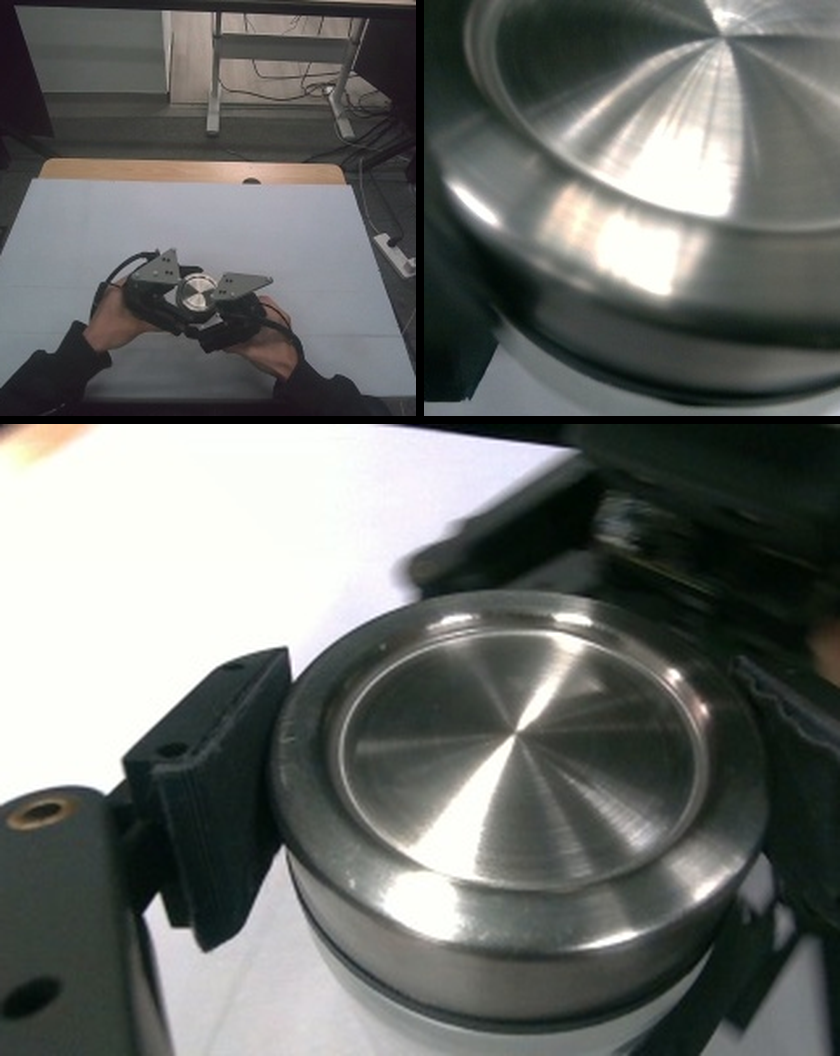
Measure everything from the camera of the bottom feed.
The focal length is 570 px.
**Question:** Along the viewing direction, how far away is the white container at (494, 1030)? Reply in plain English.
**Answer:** The distance from the camera to the white container at (494, 1030) is 7.3 centimeters.

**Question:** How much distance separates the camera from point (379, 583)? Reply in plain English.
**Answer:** From where the picture was taken, point (379, 583) is about 33.1 centimeters away.

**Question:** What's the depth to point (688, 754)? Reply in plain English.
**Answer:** The camera is separated from point (688, 754) by 8.2 centimeters.

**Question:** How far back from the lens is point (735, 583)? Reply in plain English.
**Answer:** The distance between the lens and point (735, 583) is 10.6 centimeters.

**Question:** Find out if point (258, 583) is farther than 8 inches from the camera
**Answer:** yes

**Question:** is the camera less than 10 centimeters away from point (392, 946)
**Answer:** yes

